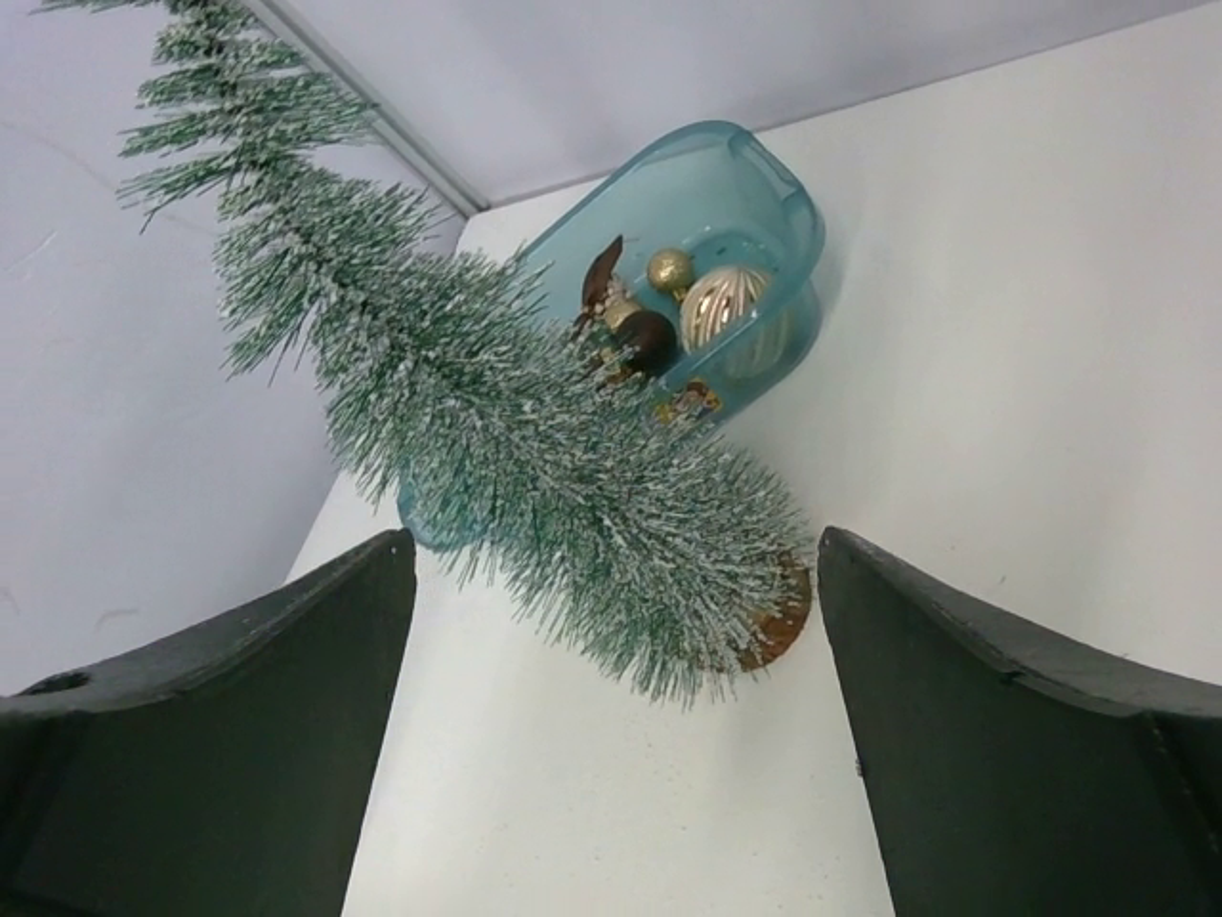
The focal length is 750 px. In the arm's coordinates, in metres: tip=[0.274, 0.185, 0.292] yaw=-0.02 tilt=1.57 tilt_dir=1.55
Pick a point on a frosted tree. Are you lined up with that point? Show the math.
Frosted tree: at (634, 533)
Spot straight below the gripper: (991, 819)
Error right in the picture ≈ -0.083 m
Error up in the picture ≈ 0.103 m
Picture right, in the arm's axes = (cos(yaw), sin(yaw)) = (cos(-0.02), sin(-0.02)) = (1.000, -0.020)
Picture up, in the arm's axes = (-sin(yaw), cos(yaw)) = (0.020, 1.000)
Move = error right * picture right + error up * picture up = -0.083 * (1.000, -0.020) + 0.103 * (0.020, 1.000) = (-0.081, 0.105) m
Target = tip + move = (0.274, 0.185) + (-0.081, 0.105) = (0.193, 0.290) m
Distance to move = sqrt((-0.081)^2 + 0.105^2) = 0.133 m
Lined up (within 0.02 m)? 0.133 >= 0.02, so no
